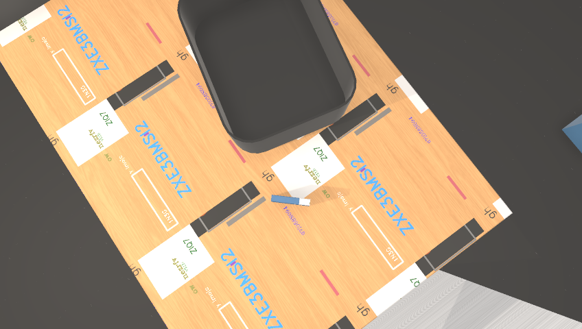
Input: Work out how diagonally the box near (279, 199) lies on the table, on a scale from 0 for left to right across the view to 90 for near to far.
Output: 7°
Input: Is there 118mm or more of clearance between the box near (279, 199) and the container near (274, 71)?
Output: no
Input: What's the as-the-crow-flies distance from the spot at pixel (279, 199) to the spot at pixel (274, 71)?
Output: 244mm
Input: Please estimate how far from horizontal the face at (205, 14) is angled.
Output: 89°
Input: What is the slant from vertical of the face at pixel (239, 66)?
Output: 90°
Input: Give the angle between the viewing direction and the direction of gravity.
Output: 8°
